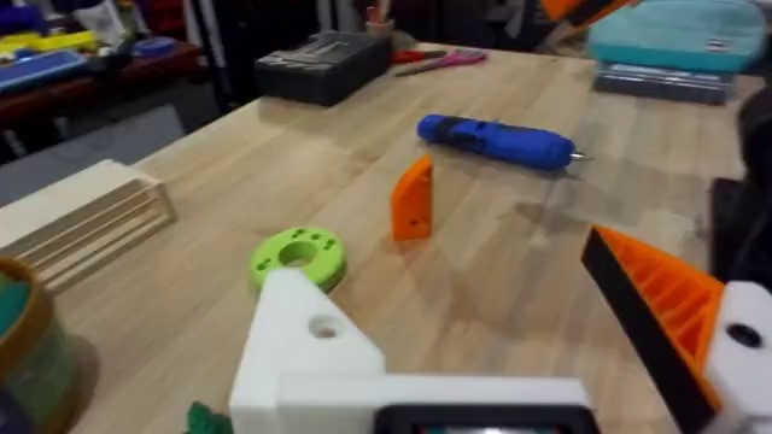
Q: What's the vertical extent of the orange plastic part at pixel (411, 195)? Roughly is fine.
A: In this pose, the height of the orange plastic part at pixel (411, 195) is 82 mm.
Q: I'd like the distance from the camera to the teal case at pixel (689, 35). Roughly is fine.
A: Judging by eye, the teal case at pixel (689, 35) is 657 mm from the camera.
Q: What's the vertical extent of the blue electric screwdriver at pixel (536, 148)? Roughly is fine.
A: As it sits, the blue electric screwdriver at pixel (536, 148) is 43 mm tall.
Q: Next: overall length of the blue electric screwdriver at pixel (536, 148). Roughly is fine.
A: Physically, the blue electric screwdriver at pixel (536, 148) is about 219 mm in length.
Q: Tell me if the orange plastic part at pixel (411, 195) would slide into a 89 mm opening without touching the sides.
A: Yes.
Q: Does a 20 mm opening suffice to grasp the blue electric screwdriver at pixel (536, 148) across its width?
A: No.
